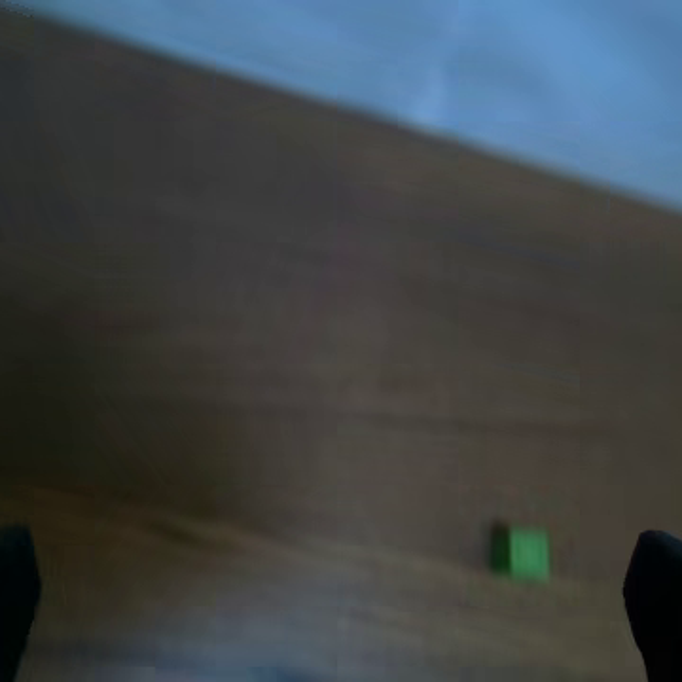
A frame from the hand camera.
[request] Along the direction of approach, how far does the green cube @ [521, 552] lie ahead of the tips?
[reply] 244 mm
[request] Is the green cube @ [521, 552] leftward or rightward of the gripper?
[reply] right
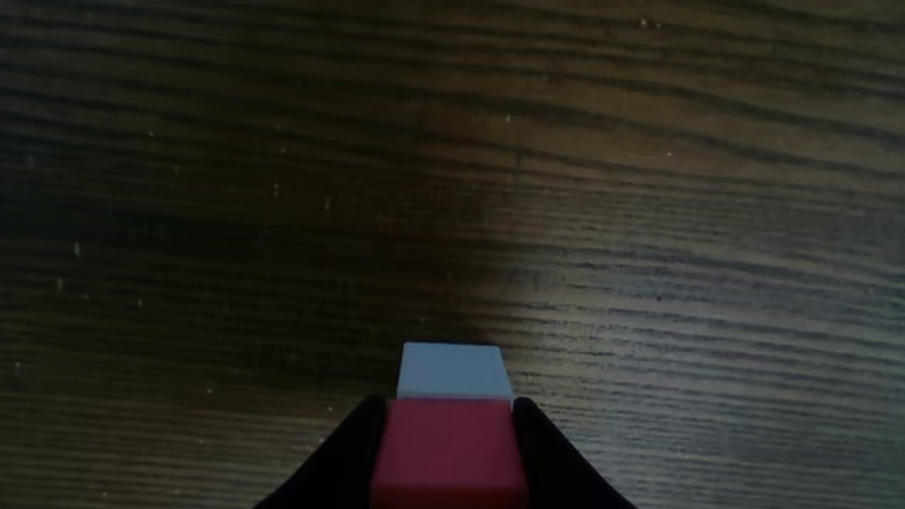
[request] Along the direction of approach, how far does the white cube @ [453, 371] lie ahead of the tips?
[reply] 14 mm
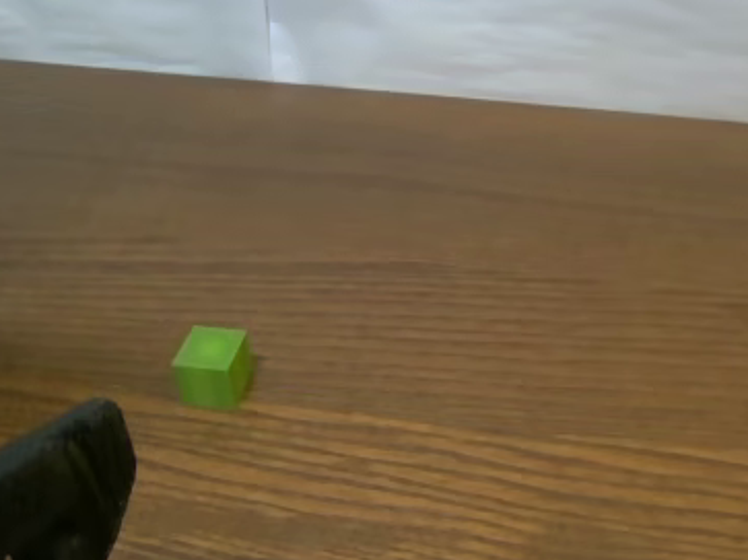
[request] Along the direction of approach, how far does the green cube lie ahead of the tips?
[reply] 166 mm
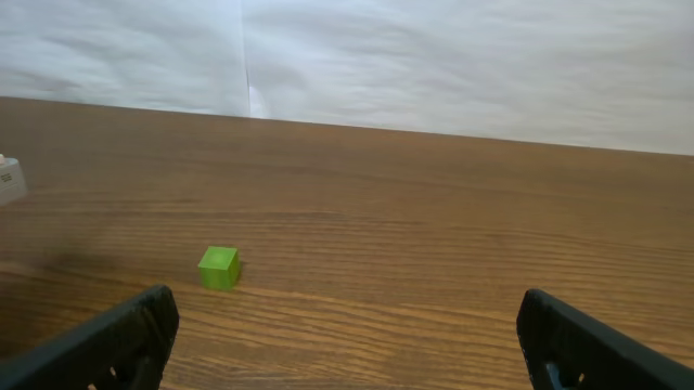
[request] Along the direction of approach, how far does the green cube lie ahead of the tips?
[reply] 167 mm
